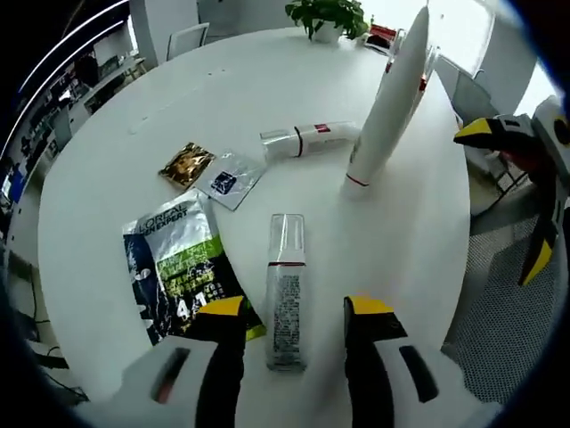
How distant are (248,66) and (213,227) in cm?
44.5

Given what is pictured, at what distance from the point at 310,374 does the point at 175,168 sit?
268 mm

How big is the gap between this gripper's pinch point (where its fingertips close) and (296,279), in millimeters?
9

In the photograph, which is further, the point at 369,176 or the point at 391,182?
the point at 391,182

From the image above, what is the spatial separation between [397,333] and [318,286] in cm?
9.3

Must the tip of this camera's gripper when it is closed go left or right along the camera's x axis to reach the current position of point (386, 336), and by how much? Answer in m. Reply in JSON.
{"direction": "right", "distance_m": 0.045}

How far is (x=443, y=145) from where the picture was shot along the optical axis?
0.259 metres

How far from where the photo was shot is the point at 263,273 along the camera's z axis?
0.154m

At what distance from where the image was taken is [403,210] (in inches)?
7.41

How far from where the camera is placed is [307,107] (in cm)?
27.0

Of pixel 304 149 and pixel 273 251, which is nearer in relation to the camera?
pixel 273 251

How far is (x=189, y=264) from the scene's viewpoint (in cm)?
15.0

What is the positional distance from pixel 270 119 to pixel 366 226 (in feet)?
0.650

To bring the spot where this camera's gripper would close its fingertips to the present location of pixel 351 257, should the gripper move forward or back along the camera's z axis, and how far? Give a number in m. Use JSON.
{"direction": "forward", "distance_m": 0.040}

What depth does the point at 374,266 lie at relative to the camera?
16.0 centimetres

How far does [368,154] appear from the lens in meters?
0.129

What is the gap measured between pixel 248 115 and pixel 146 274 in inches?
9.94

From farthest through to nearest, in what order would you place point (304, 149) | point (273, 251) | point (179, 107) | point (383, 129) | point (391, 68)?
point (179, 107) > point (304, 149) > point (273, 251) > point (383, 129) > point (391, 68)

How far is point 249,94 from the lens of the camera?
28.9 centimetres

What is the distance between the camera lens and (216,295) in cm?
14.1

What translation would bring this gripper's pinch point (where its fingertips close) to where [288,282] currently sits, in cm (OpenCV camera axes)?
(0.2, -0.3, 0.0)

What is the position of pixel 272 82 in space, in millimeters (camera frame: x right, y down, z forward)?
(-34, -267, 316)

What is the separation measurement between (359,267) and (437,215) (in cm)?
13.8

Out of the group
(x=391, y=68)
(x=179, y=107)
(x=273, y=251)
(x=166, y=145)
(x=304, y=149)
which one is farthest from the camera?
(x=179, y=107)

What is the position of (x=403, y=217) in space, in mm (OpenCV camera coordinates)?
(129, 4, 185)

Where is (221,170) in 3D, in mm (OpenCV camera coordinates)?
(-78, -48, 201)

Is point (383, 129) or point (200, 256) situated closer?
point (383, 129)
